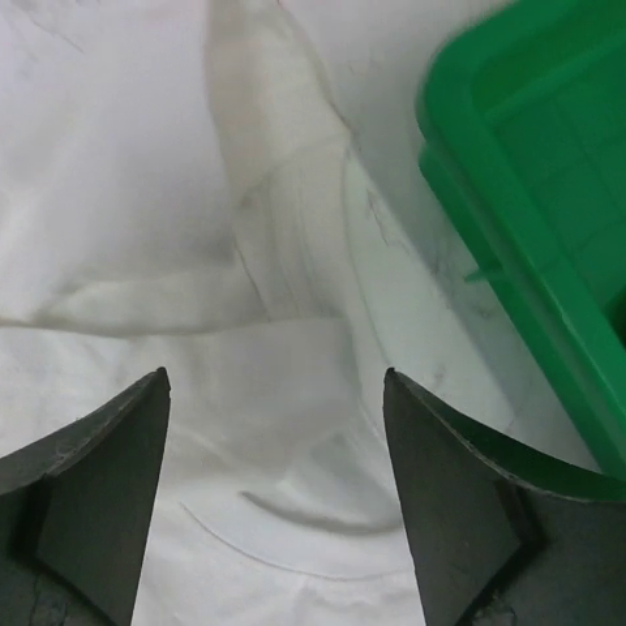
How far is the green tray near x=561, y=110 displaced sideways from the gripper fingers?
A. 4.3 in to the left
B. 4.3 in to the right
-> B
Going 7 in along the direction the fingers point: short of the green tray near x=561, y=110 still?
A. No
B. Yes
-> A
